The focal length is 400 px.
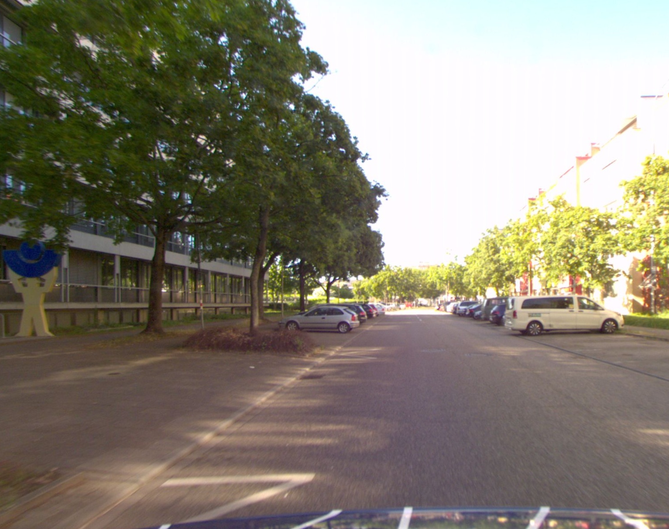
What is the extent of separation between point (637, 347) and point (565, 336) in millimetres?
4517

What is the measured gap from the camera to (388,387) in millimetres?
7788

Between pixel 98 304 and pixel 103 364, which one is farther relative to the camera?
pixel 98 304

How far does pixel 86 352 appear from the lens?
13034mm

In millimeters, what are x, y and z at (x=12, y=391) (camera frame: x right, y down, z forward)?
(-5425, 2245, 8005)

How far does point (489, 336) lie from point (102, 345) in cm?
1554

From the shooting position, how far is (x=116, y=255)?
27.3 metres

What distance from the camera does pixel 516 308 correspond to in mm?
17163

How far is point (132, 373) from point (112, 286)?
2420 centimetres

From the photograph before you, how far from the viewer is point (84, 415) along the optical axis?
249 inches

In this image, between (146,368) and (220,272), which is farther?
(220,272)

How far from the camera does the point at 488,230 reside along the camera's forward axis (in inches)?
2178

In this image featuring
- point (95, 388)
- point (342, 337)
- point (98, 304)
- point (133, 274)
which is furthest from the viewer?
point (133, 274)

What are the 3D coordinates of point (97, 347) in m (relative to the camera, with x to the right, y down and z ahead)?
(-7.31, 2.72, 14.39)

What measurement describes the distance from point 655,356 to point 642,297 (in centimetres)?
2247

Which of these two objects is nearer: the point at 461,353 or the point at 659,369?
the point at 659,369

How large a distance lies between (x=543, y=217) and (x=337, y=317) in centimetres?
2312

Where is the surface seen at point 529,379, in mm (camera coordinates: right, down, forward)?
(4178, 2417, 7813)

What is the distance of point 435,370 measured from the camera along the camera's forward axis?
9.39 m

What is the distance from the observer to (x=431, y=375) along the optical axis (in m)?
8.84

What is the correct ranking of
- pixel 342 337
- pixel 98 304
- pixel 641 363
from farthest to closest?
pixel 98 304, pixel 342 337, pixel 641 363

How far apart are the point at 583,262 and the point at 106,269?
30361 millimetres

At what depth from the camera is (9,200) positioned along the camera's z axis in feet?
31.6
